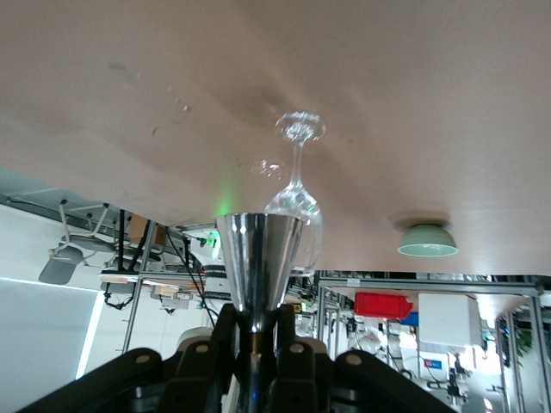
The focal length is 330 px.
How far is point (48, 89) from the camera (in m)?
0.423
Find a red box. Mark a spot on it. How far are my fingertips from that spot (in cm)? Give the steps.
Where the fingertips would meet: at (257, 336), depth ≈ 16.4 cm
Red box: at (384, 305), depth ≈ 231.1 cm
Ahead = object depth - fingertip depth = 231.1 - 16.4 = 214.7 cm
Right of the fingertips ≈ 74.8 cm
Down from the fingertips ≈ 59.7 cm
Total distance = √(ahead² + right² + down²) = √(214.7² + 74.8² + 59.7²) = 235.1 cm
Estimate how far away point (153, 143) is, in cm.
53.4
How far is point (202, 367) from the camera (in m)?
0.106
